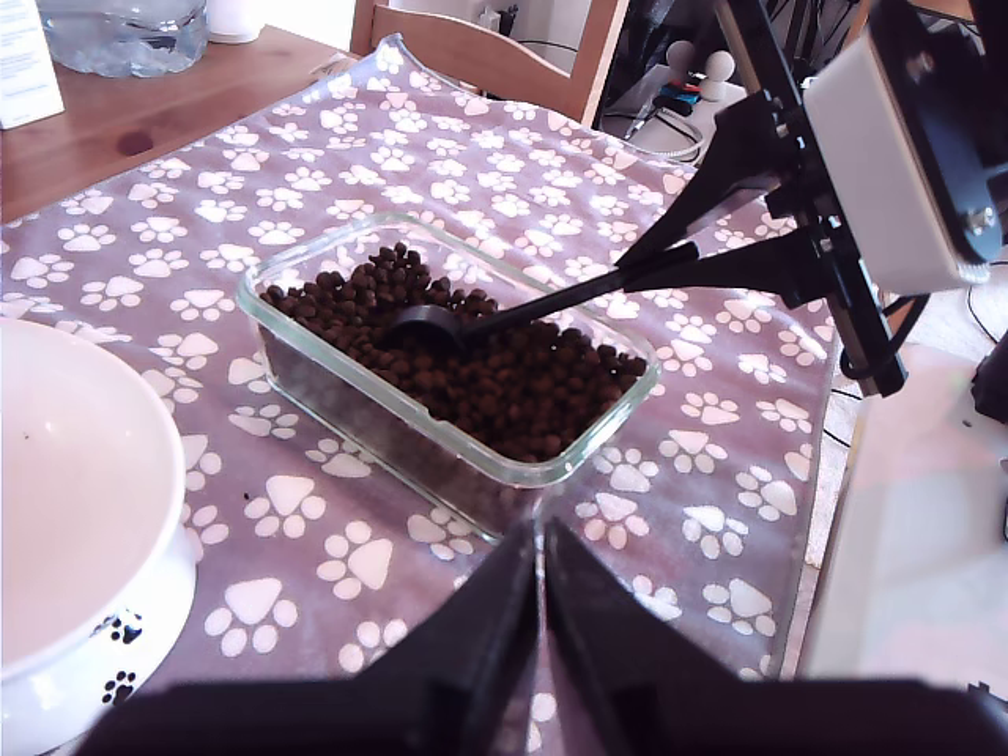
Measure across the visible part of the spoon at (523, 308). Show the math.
Real span ≈ 13.6 cm
Endpoints: (385, 340), (666, 276)
Span in the image = √((666 − 385)² + (340 − 276)²) = 288 px
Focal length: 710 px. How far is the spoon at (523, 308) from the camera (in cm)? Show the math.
Distance from the camera = focal length × real span ÷ span in the image = 710 × 13.6 ÷ 288 = 33.5 cm
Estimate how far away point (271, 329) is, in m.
0.320
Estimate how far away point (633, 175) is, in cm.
63.2
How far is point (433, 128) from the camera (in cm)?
64.2
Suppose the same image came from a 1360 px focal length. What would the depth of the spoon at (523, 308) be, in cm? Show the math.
Distance from the camera = focal length × real span ÷ span in the image = 1360 × 13.6 ÷ 288 = 64.2 cm
